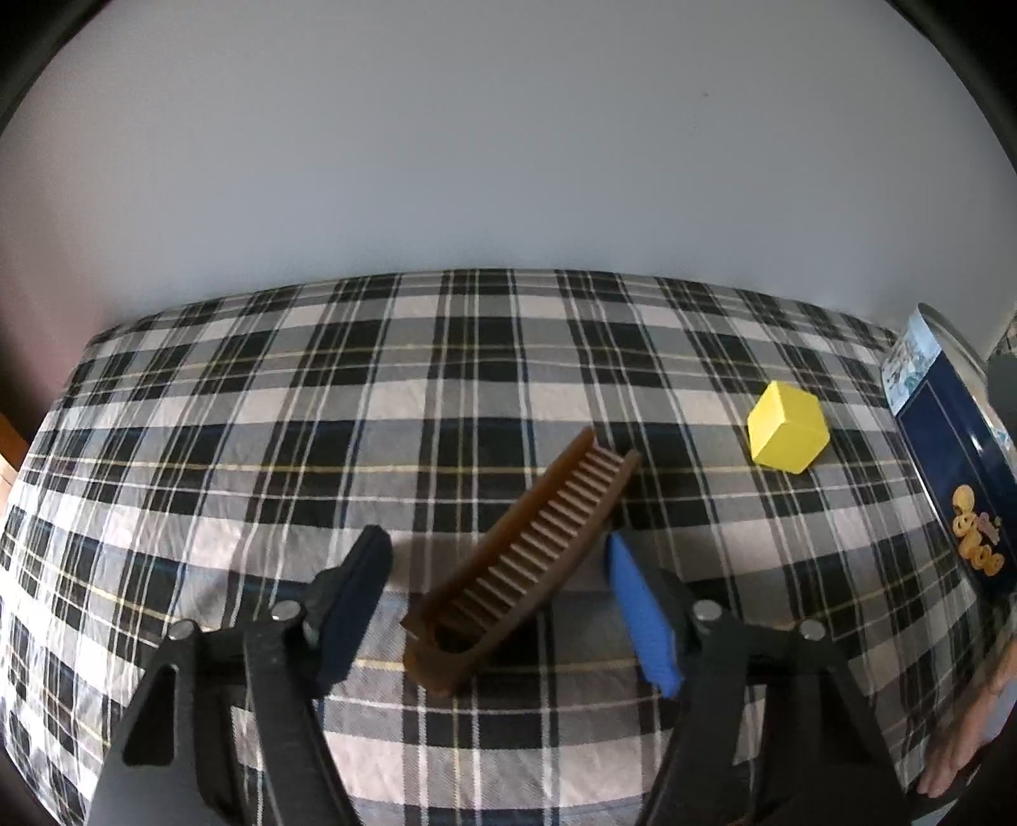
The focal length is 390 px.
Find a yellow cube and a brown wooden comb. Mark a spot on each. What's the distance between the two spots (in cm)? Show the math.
Yellow cube: pixel (787, 436), depth ≈ 12.6 cm
Brown wooden comb: pixel (527, 560), depth ≈ 10.5 cm
Gap in the image plane ≈ 11.5 cm
Depth gap = 12.6 - 10.5 = 2.1 cm
Straight-line distance = √(gap in the image plane² + depth gap²) = √(11.5² + 2.1²) = 11.7 cm
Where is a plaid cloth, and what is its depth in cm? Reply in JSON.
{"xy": [253, 413], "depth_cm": 15.4}
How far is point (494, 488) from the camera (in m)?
0.14
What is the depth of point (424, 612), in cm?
9.3
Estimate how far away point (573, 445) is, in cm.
13.0
